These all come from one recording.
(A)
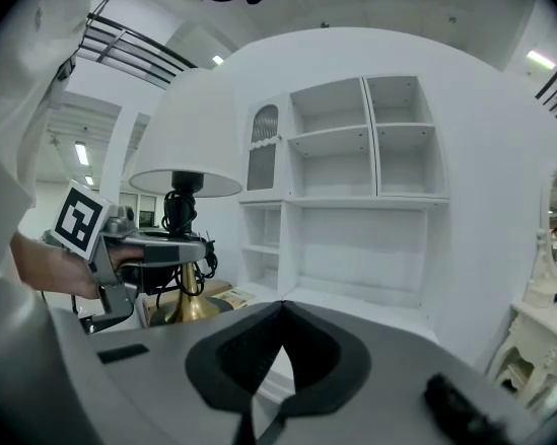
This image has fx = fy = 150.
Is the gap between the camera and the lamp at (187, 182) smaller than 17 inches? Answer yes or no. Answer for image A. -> yes
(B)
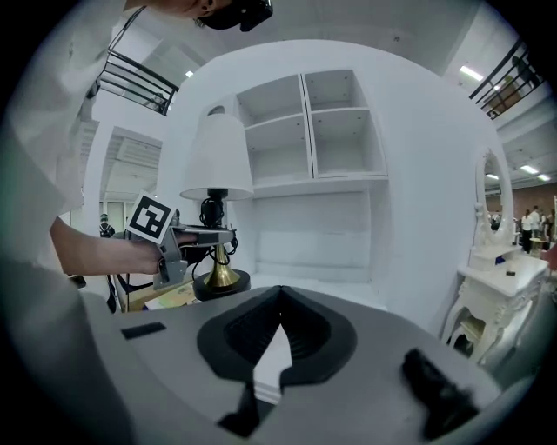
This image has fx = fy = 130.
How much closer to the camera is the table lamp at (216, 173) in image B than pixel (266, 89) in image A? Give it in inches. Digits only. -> 36.4
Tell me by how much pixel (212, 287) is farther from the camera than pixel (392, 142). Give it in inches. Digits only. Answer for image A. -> 17.8
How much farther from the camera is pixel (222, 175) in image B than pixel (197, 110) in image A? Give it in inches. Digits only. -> 2.6
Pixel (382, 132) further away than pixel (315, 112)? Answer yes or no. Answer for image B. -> no
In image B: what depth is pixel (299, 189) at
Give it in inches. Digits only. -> 24.6
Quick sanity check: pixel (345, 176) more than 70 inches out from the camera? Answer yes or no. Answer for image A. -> no
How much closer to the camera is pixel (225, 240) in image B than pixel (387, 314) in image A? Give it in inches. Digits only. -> 12.0
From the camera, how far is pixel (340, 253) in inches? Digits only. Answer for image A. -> 32.5
